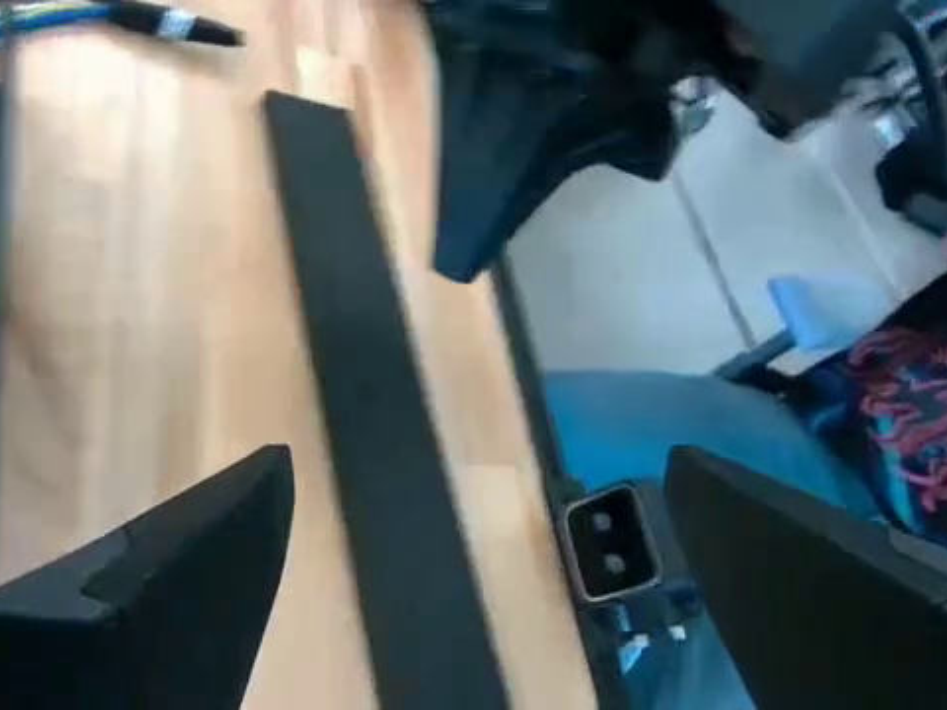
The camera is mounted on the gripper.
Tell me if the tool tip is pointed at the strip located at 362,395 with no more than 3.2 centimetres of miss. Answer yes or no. No.
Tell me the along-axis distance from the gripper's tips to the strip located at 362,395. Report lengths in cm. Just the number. 17.2
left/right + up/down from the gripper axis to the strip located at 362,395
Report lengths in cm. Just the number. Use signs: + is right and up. [-4.0, -5.9]
